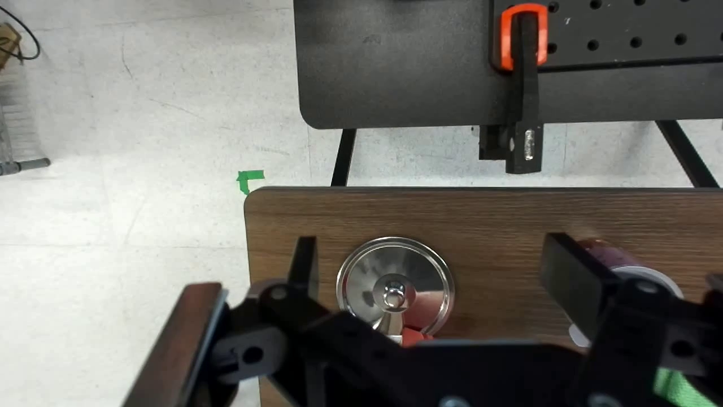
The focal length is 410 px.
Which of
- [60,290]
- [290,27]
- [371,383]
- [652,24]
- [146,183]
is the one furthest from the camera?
[60,290]

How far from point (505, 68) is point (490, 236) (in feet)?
0.40

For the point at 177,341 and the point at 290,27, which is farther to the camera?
the point at 290,27

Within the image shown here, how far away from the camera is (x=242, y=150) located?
1.09m

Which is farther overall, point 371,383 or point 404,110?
point 404,110

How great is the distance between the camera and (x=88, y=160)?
118.1 cm

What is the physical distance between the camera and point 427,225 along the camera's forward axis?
0.33 meters

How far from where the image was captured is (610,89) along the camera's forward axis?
0.918 ft

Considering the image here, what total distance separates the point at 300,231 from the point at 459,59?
18.1cm

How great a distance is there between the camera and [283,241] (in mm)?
350

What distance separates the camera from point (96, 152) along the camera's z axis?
1171 mm

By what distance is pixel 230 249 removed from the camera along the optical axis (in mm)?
1158

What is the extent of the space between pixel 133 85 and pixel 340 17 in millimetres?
1018

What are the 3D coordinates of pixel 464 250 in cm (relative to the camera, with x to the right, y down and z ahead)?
(8.1, 3.6, 32.5)

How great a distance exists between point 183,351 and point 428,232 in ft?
0.85

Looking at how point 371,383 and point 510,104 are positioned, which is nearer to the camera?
point 371,383

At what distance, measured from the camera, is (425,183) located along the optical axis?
1.02m

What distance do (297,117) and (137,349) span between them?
2.954ft

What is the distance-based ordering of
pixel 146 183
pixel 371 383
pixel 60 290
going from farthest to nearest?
1. pixel 60 290
2. pixel 146 183
3. pixel 371 383

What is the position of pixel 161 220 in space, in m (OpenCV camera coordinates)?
(-0.571, 0.046, 1.181)

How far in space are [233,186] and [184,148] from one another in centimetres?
16.6

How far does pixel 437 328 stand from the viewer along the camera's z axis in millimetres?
336

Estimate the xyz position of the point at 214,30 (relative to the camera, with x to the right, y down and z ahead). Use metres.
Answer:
(-0.366, -0.433, 1.029)
